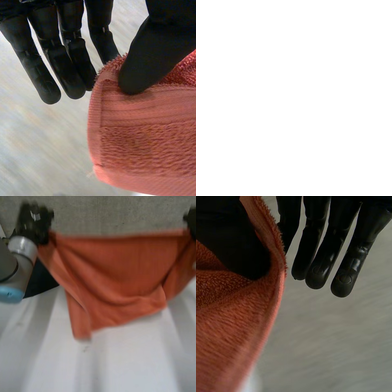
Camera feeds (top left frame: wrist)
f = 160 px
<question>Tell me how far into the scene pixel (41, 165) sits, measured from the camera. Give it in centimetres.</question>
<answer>Approx. 51.8 cm.</answer>
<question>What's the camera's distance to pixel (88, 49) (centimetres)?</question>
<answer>Approx. 59.0 cm.</answer>
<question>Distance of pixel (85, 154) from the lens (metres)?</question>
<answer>Approx. 0.538 m.</answer>
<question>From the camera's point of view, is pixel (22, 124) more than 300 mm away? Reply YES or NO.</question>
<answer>YES.</answer>
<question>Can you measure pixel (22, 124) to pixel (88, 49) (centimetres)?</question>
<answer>Approx. 35.0 cm.</answer>
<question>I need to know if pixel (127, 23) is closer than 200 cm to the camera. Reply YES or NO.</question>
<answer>YES.</answer>
